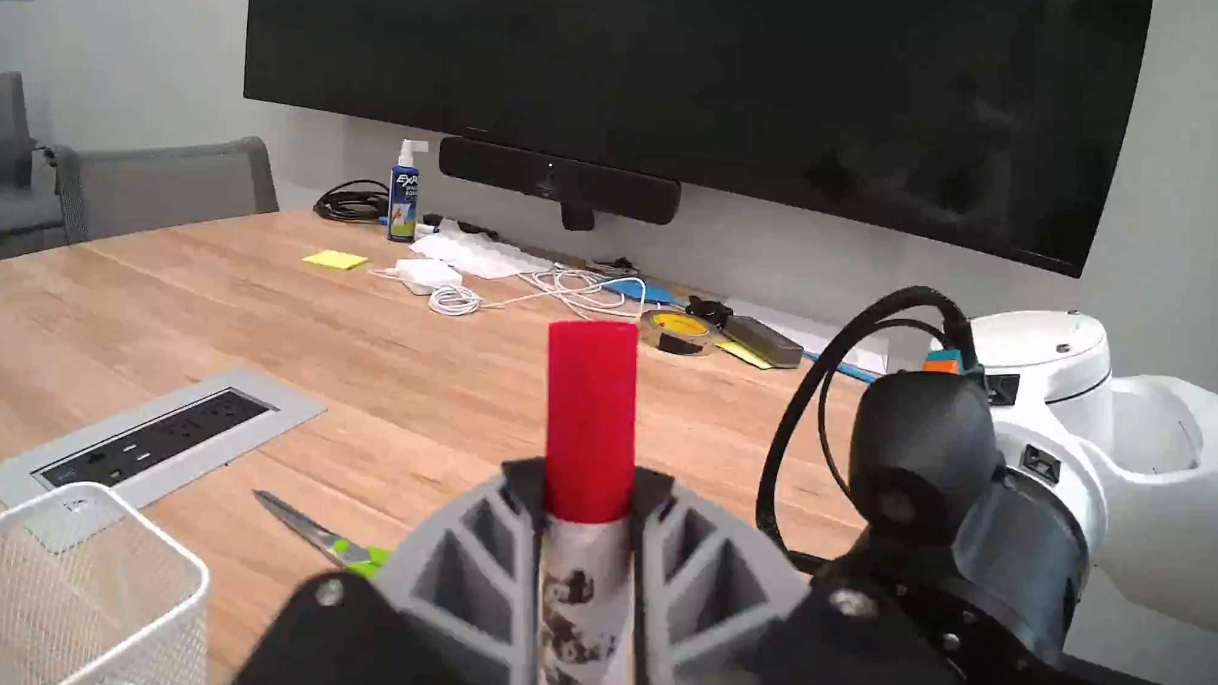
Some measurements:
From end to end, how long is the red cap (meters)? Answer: ~0.037 m
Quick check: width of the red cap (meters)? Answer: ~0.015 m
